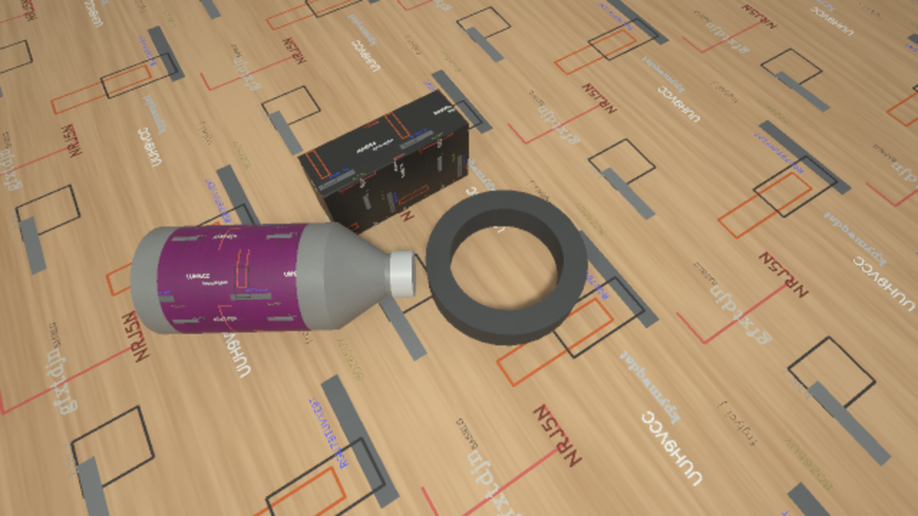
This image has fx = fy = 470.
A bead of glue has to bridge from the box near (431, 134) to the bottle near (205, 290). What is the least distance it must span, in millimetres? 9
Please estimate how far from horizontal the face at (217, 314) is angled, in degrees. 63
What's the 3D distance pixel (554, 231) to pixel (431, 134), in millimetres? 106
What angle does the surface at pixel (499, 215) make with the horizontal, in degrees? 88
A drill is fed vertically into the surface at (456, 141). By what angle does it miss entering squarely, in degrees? 90
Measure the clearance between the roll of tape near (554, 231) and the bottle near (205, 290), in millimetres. 7
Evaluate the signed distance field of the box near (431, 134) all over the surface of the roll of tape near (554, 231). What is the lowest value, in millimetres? 30
